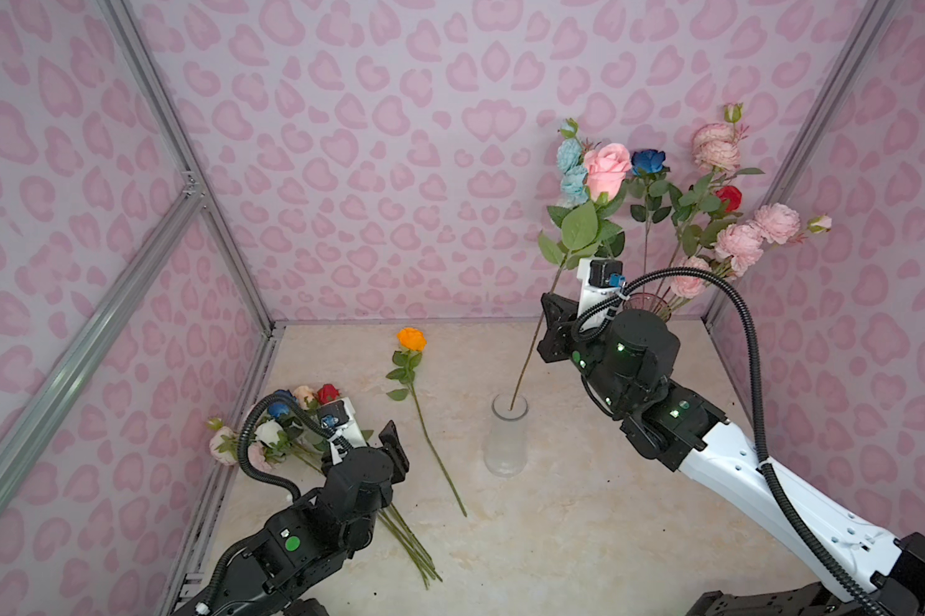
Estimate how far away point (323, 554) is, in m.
0.500
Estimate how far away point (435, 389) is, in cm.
109.4
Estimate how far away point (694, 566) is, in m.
0.843
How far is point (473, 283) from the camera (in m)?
1.183
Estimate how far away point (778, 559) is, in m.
0.848
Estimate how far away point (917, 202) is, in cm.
71.9
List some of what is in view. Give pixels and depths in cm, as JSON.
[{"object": "red rose stem", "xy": [731, 198], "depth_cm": 90.7}, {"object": "pink rose spray stem", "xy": [716, 147], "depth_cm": 83.2}]
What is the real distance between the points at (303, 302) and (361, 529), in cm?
83.1
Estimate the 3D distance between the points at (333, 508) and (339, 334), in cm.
74.7
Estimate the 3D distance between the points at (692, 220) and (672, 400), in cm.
54.5
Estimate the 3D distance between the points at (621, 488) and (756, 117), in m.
0.757
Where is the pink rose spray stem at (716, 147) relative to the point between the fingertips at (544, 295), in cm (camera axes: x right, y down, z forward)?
33.4, -28.7, 15.4
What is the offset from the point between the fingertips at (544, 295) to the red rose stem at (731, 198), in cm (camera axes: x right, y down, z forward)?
40.3, -22.1, 22.9
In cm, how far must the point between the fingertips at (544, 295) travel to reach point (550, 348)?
11.1
